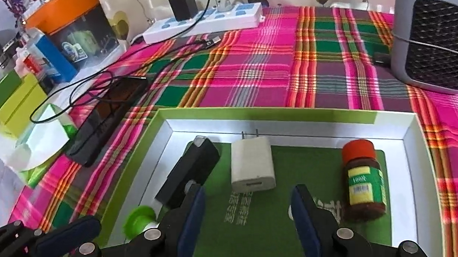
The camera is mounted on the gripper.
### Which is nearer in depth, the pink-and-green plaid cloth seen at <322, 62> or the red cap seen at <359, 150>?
red cap

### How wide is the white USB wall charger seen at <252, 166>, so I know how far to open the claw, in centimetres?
3.2

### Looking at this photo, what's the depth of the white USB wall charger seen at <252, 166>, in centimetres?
16.9

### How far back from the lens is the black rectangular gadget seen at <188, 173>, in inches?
6.7

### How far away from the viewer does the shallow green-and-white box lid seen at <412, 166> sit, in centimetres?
15.3

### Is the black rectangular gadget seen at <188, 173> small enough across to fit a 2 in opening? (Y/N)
Y

